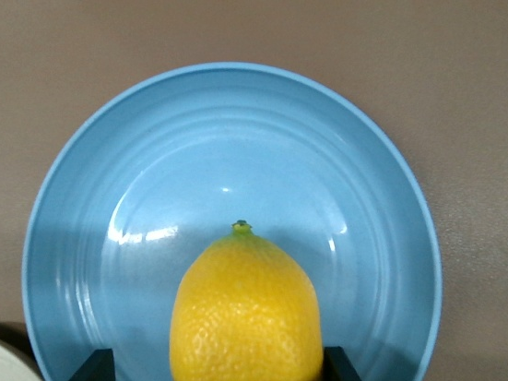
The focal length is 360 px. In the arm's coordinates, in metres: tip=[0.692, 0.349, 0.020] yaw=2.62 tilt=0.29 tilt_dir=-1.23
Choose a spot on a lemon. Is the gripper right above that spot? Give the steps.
Lemon: at (246, 350)
Spot straight below the gripper: (220, 352)
Error right in the image: about 0.022 m
Error up in the image: about 0.014 m
Image right, in the arm's axes = (cos(yaw), sin(yaw)) = (cos(2.62), sin(2.62)) = (-0.867, 0.498)
Image up, in the arm's axes = (-sin(yaw), cos(yaw)) = (-0.498, -0.867)
Move = error right * image right + error up * image up = 0.022 * (-0.867, 0.498) + 0.014 * (-0.498, -0.867) = (-0.026, -0.001) m
New position = tip + move = (0.692, 0.349) + (-0.026, -0.001) = (0.666, 0.348) m
Distance to move = sqrt((-0.026)^2 + (-0.001)^2) = 0.026 m
Lined up (within 0.02 m)? 0.026 >= 0.02, so no
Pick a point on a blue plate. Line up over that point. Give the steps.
Blue plate: at (206, 147)
Spot straight below the gripper: (220, 352)
Error right in the image: about -0.010 m
Error up in the image: about 0.100 m
Image right, in the arm's axes = (cos(yaw), sin(yaw)) = (cos(2.62), sin(2.62)) = (-0.867, 0.498)
Image up, in the arm's axes = (-sin(yaw), cos(yaw)) = (-0.498, -0.867)
Move = error right * image right + error up * image up = -0.010 * (-0.867, 0.498) + 0.100 * (-0.498, -0.867) = (-0.041, -0.092) m
New position = tip + move = (0.692, 0.349) + (-0.041, -0.092) = (0.651, 0.257) m
Distance to move = sqrt((-0.041)^2 + (-0.092)^2) = 0.101 m
Lined up already (within 0.02 m)? 0.101 >= 0.02, so no
